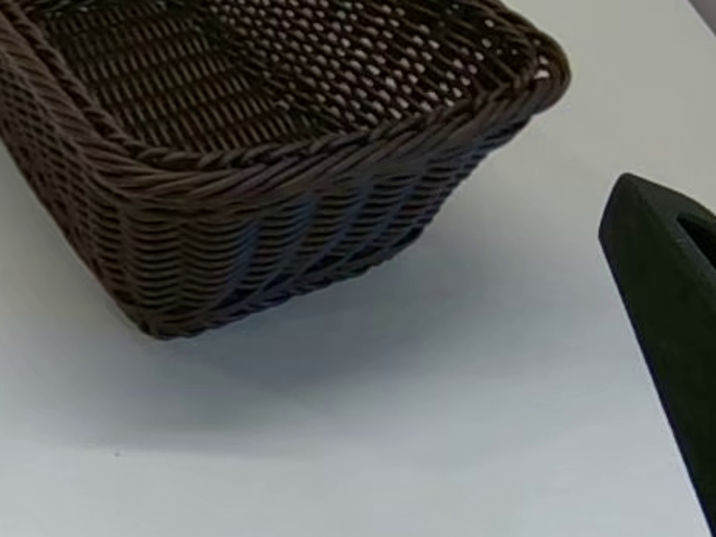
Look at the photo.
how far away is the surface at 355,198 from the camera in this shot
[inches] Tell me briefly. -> Along the camera's viewing axis, the surface at 355,198 is 15.4 in out.
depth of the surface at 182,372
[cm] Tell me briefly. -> From where the picture was taken, the surface at 182,372 is about 40.6 cm away.
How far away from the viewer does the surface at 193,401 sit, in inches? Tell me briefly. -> The surface at 193,401 is at a depth of 15.6 in.
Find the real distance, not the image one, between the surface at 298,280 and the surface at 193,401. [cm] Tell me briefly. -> The Euclidean distance from the surface at 298,280 to the surface at 193,401 measures 7.1 cm.
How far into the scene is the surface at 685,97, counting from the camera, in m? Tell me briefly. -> In camera coordinates, the surface at 685,97 has a depth of 0.682 m.
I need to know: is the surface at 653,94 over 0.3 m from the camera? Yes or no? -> Yes
